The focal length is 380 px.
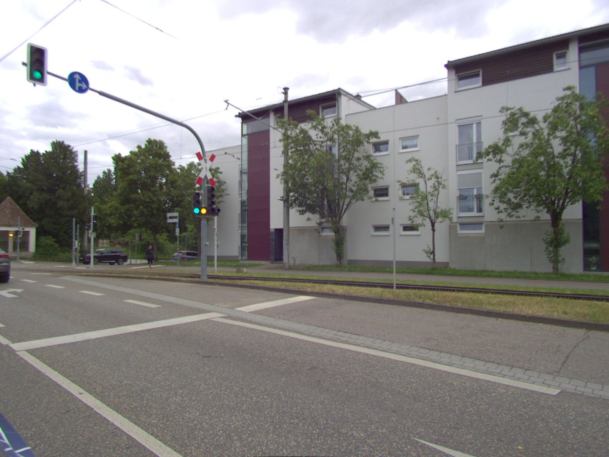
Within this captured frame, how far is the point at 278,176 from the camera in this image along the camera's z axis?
87.6ft

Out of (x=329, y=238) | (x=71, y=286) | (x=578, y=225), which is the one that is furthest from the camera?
(x=329, y=238)

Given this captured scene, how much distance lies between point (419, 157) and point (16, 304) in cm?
1979

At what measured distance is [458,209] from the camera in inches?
809

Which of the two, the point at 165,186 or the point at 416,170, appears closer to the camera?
the point at 416,170

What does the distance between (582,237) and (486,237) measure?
3900 mm

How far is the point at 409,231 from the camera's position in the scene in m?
22.5

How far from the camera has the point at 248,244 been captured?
27988 millimetres

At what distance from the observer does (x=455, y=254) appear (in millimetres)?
20427

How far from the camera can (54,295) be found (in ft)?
35.6

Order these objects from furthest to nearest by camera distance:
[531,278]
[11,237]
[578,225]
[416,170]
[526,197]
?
[11,237] > [416,170] > [526,197] > [578,225] > [531,278]

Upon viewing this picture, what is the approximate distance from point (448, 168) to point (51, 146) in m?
39.4

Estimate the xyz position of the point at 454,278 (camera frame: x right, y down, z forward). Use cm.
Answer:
(653, 213, 1674)

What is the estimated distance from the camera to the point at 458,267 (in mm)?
20364

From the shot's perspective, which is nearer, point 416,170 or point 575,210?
point 575,210

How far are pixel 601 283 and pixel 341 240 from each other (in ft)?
39.3

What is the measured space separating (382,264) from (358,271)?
9.74ft

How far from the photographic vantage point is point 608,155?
15785mm

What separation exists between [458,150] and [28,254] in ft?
132

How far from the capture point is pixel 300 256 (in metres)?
25.5

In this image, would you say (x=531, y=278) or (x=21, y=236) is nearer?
(x=531, y=278)

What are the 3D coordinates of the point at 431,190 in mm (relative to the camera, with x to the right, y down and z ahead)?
(7207, -2100, 21734)

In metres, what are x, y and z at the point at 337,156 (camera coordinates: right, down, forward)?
(2.09, -4.44, 24.06)
